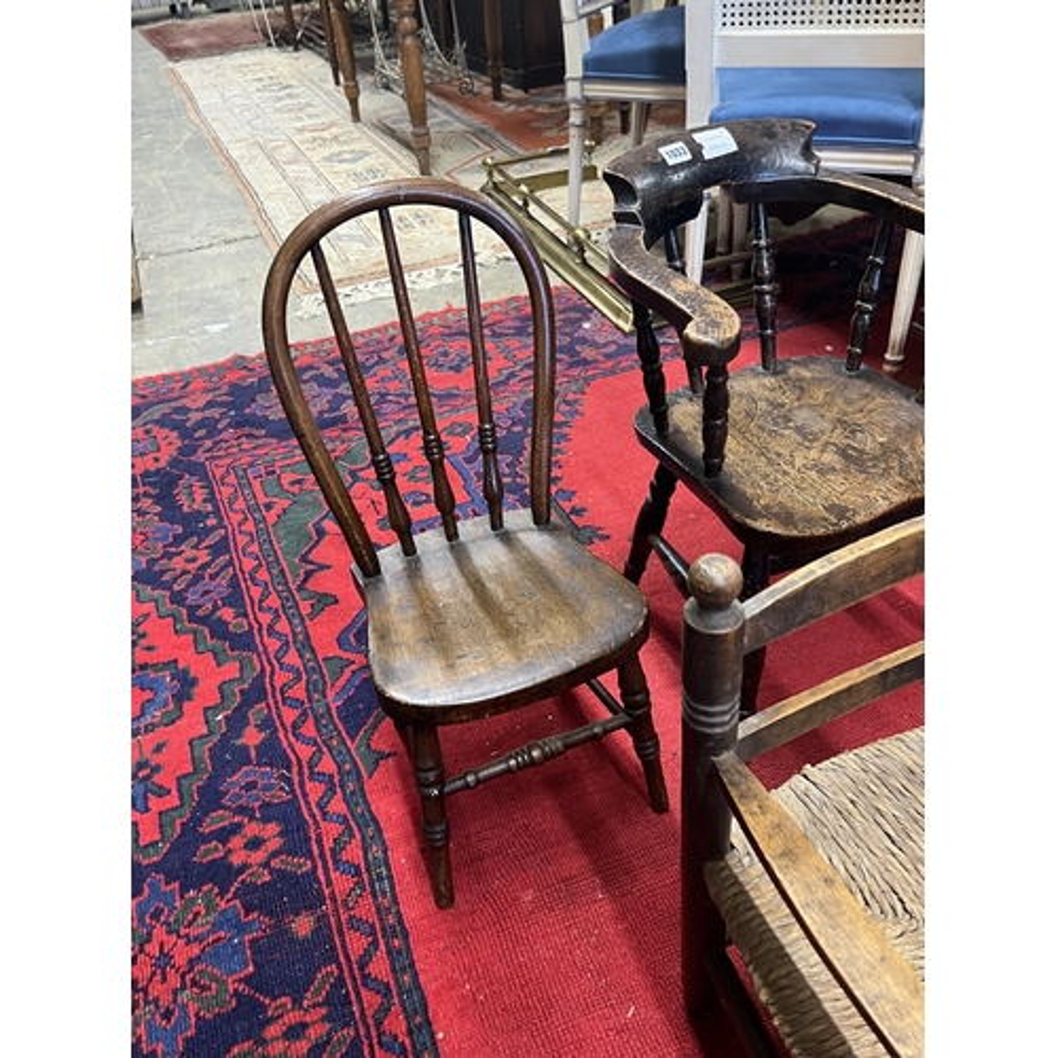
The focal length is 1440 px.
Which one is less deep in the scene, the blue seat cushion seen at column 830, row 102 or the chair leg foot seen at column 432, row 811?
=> the chair leg foot
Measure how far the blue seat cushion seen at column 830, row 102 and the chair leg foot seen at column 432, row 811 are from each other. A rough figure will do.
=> about 146 centimetres
